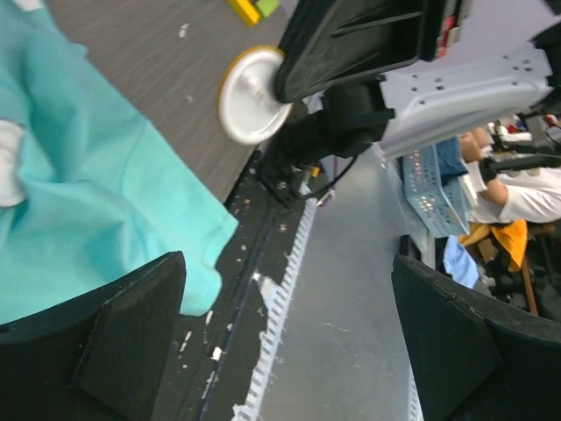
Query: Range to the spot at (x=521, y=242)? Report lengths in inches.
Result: 68.0 in
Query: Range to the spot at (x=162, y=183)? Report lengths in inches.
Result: 13.8 in
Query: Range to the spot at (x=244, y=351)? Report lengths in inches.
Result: 14.7 in
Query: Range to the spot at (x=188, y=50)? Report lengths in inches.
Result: 17.1 in
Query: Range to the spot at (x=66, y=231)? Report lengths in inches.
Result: 9.1 in
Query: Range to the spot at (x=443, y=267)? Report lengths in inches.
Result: 52.8 in
